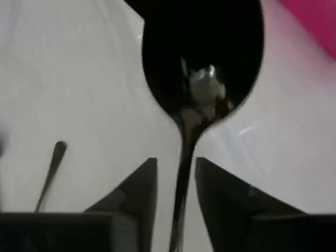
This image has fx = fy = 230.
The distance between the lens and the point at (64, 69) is 0.36 m.
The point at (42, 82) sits 0.36 m from the camera.
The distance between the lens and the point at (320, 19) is 0.29 m.
